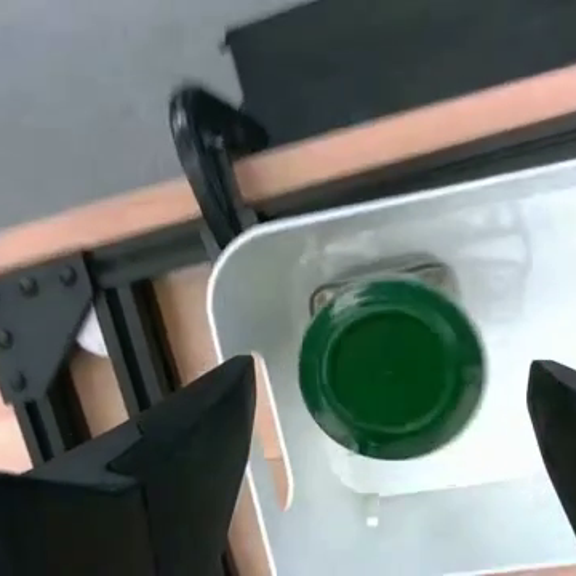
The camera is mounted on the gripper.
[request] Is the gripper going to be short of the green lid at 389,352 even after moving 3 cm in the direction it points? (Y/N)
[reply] N
